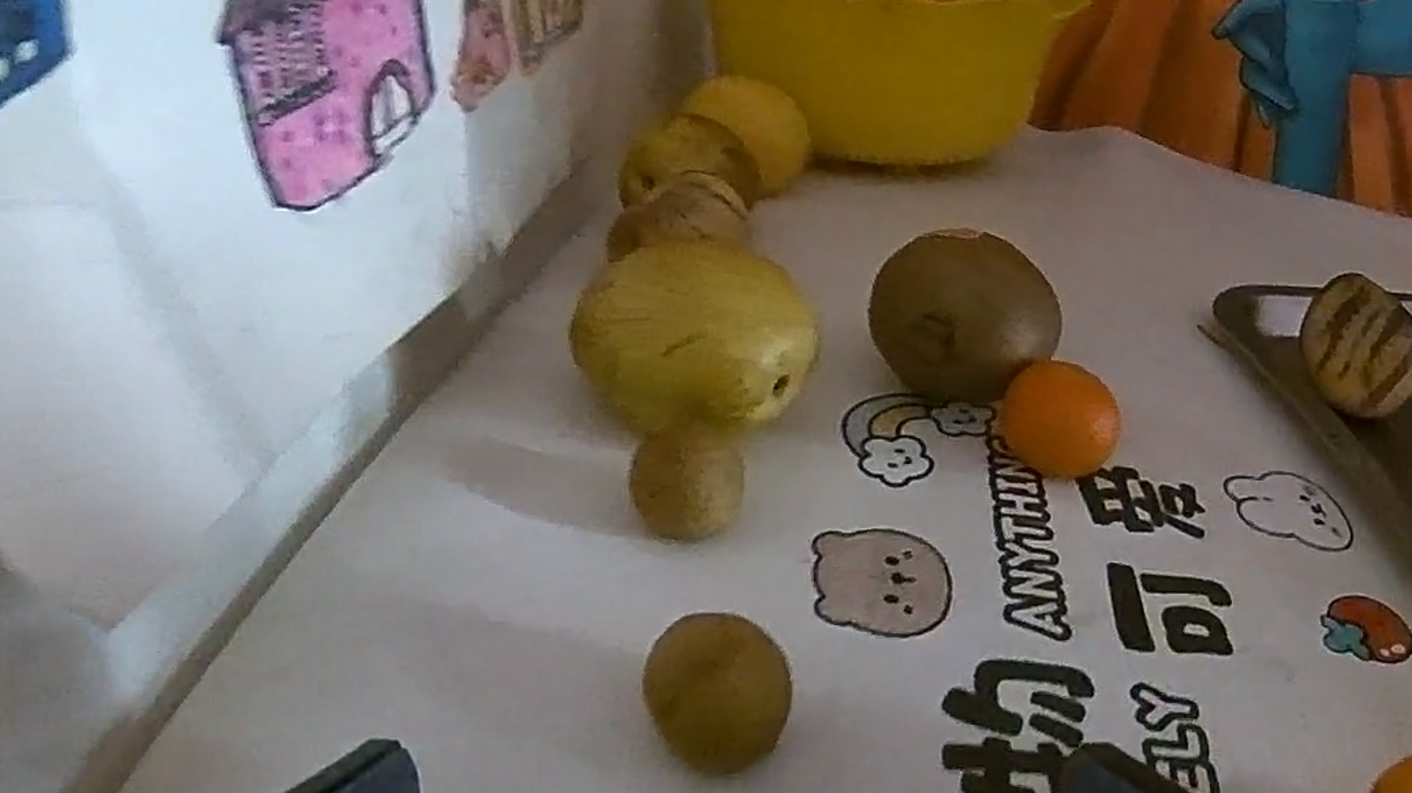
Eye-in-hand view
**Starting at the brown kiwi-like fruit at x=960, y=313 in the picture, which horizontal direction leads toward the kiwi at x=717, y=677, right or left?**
Left.

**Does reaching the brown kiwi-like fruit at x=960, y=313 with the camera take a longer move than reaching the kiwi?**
Yes.

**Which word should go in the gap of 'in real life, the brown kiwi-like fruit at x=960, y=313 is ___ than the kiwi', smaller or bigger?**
Bigger.

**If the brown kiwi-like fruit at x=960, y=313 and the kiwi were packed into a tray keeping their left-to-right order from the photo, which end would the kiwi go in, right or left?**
Left.

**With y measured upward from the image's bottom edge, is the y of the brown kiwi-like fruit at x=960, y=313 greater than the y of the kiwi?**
Yes.

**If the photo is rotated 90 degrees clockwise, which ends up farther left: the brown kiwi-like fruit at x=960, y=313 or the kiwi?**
The kiwi.

